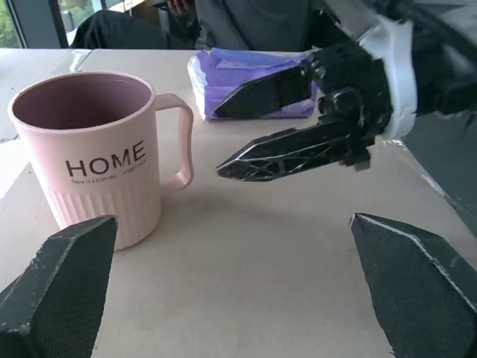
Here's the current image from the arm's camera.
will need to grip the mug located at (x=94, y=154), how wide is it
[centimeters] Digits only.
10.1
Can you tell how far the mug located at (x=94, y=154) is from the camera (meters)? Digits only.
0.172
